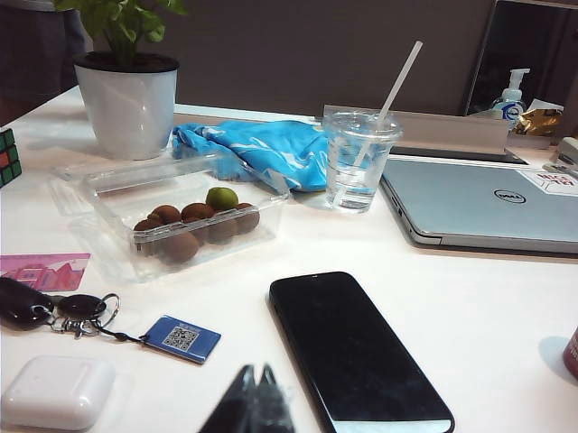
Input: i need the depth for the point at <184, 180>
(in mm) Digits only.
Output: 546
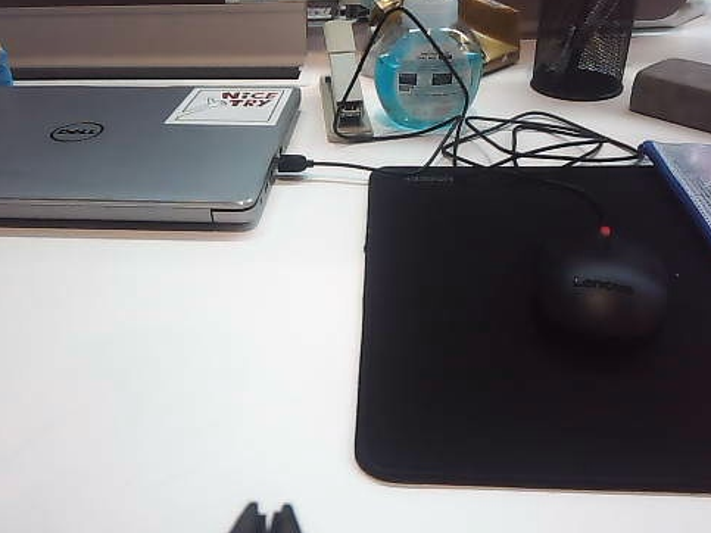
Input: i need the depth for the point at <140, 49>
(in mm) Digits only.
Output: 763
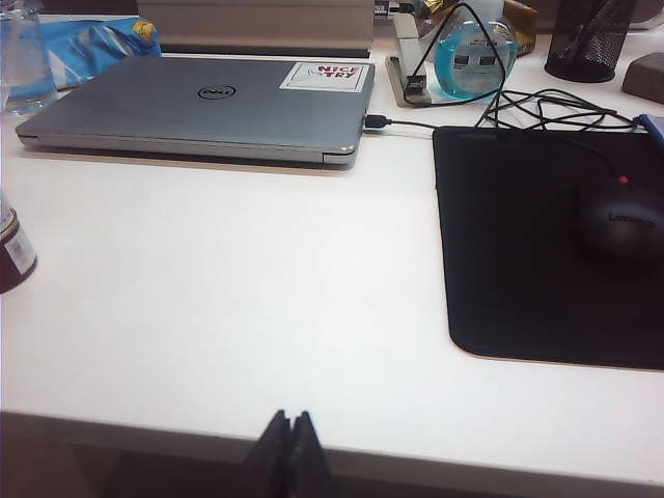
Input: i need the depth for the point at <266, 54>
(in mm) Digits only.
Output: 741
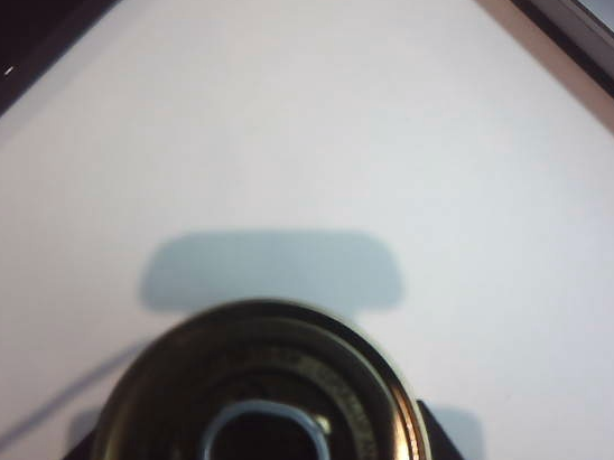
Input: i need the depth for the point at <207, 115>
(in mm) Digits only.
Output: 197
